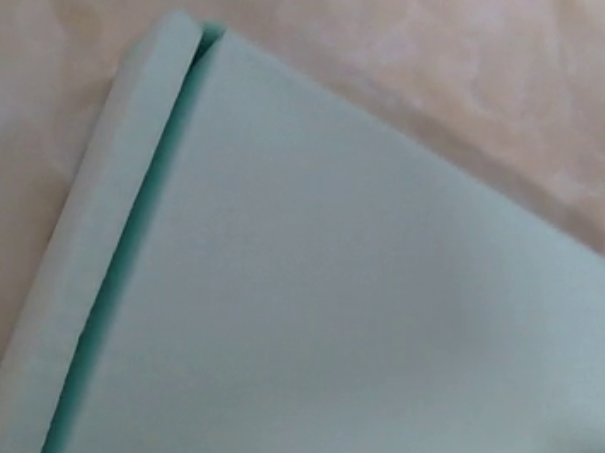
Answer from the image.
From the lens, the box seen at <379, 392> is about 116 millimeters away.
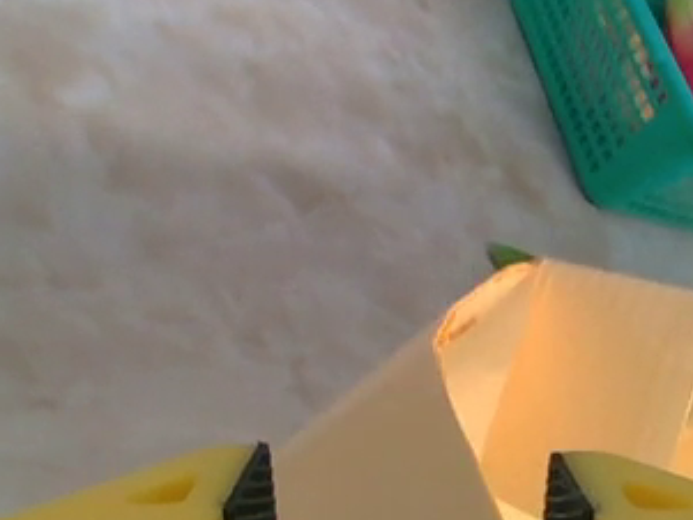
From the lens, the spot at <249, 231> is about 389 millimeters away.
